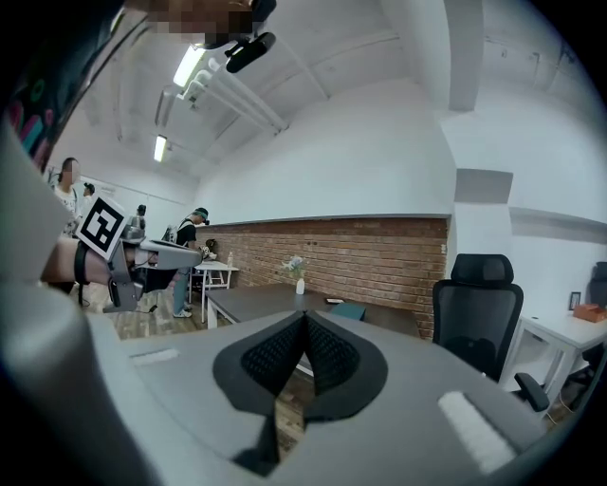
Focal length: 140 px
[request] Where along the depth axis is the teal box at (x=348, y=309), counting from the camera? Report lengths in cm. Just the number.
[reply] 66
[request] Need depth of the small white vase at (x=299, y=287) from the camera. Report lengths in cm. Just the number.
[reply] 110
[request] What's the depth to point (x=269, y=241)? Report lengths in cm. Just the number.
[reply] 164
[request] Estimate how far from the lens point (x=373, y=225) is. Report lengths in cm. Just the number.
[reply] 104
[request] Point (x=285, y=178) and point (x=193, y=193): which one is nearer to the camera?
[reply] point (x=285, y=178)
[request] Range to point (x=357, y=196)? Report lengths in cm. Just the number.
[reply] 101
